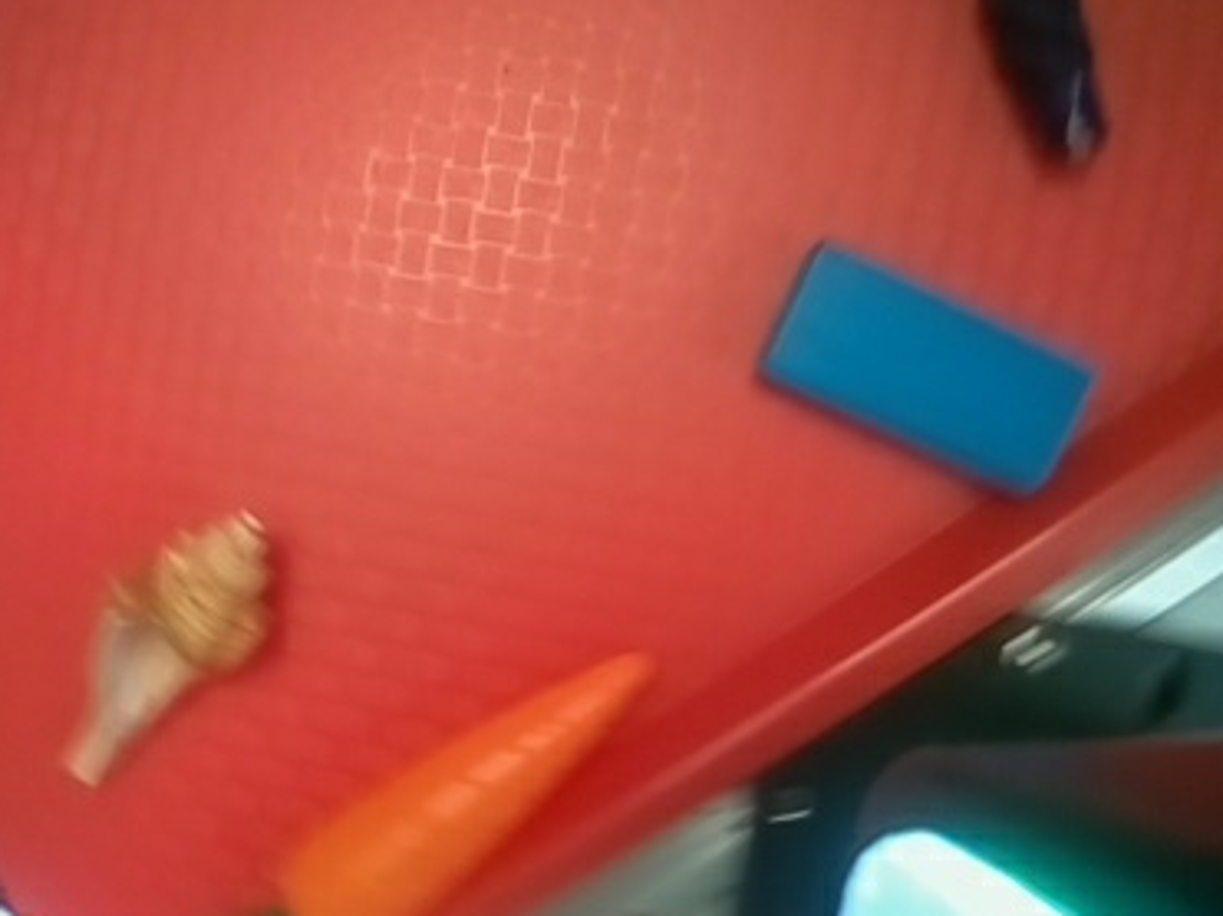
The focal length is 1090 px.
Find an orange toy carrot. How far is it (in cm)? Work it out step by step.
Pixel: (446, 818)
Opposite edges: (379, 782), (461, 881)
Span in the image = sqrt((461 - 379)^2 + (881 - 782)^2) = 129 px
Physical span: about 2.7 cm
Depth = focal length * physical span / span in the image = 1090 * 2.7 / 129 = 22.8 cm
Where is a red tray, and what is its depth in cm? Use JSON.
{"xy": [446, 123], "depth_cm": 23.8}
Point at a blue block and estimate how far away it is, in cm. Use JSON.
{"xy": [927, 367], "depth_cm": 22.3}
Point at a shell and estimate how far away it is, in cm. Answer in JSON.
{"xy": [176, 640], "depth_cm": 23.1}
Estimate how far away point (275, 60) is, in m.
0.242
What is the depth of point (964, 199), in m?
0.226
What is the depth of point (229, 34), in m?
0.243
